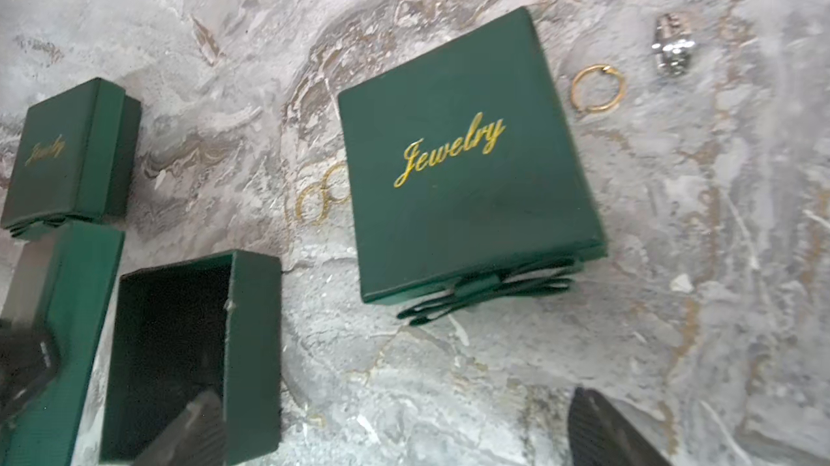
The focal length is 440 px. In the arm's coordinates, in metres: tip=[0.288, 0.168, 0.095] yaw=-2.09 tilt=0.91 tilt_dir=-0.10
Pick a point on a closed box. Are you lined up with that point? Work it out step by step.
Closed box: pixel (466, 161)
Where the gripper would land, going straight down: (507, 384)
Gap right in the image ~ 0.000 m
Gap up in the image ~ 0.072 m
Image right, in the arm's axes = (cos(yaw), sin(yaw)) = (cos(-2.09), sin(-2.09)) = (-0.496, -0.868)
Image up, in the arm's axes = (-sin(yaw), cos(yaw)) = (0.868, -0.496)
Move = gap right * image right + gap up * image up = 0.000 * (-0.496, -0.868) + 0.072 * (0.868, -0.496) = (0.062, -0.036) m
Goal = tip + move = (0.288, 0.168) + (0.062, -0.036) = (0.350, 0.132) m
Length of the move = sqrt(0.062**2 + (-0.036)**2) = 0.072 m
Lined up (within 0.02 m)? 0.072 >= 0.02, so no
